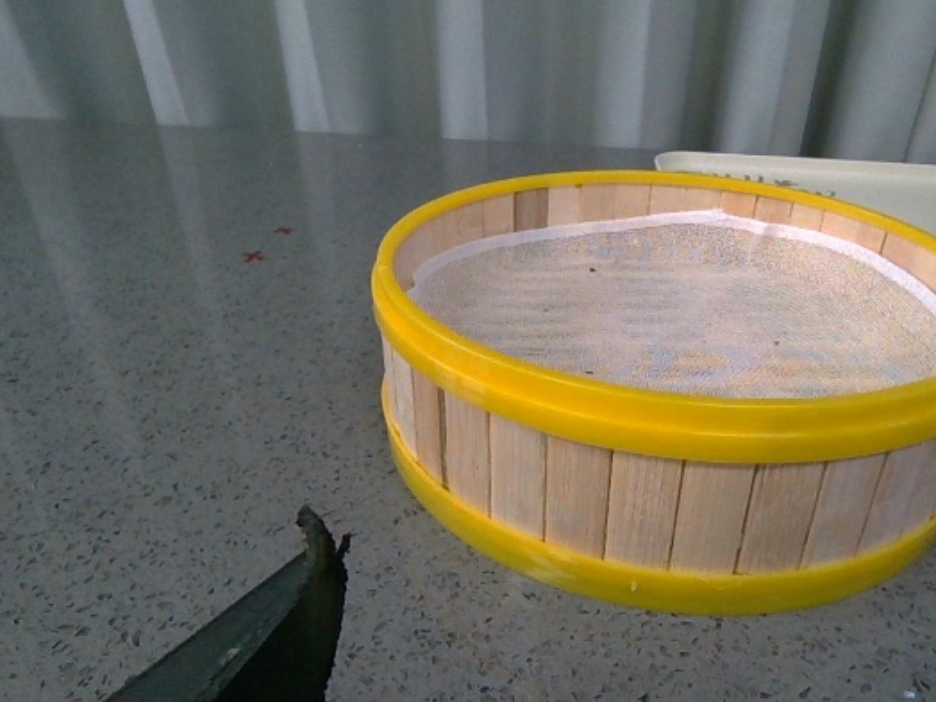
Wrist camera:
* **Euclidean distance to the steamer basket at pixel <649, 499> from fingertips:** 7.9cm
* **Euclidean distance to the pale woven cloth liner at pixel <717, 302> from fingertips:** 23.0cm
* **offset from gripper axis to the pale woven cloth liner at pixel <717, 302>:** right by 5.6cm and down by 4.4cm
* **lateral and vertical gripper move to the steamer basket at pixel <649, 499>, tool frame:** right by 1.1cm and down by 3.9cm
